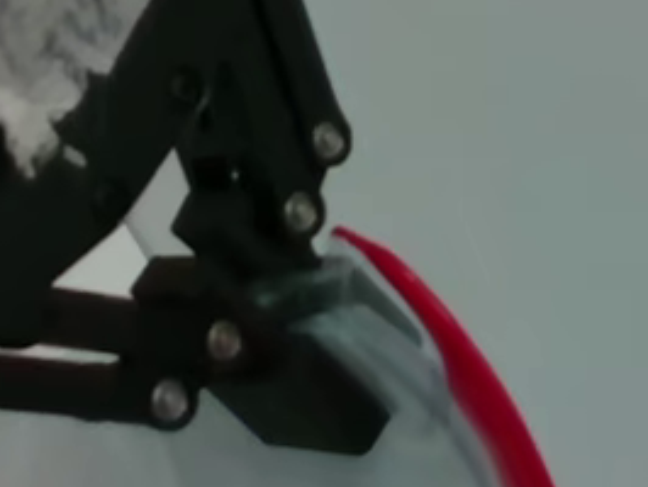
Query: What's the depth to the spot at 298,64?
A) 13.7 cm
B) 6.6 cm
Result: A)
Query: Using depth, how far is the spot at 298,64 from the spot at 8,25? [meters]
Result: 0.030 m.
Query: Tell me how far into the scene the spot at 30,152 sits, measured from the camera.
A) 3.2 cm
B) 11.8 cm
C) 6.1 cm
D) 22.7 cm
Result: B)
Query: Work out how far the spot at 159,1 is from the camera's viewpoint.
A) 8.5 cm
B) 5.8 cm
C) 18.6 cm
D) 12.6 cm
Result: D)
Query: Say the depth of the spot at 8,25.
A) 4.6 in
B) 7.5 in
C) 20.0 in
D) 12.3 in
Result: A)
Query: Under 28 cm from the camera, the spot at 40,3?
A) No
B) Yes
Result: B)
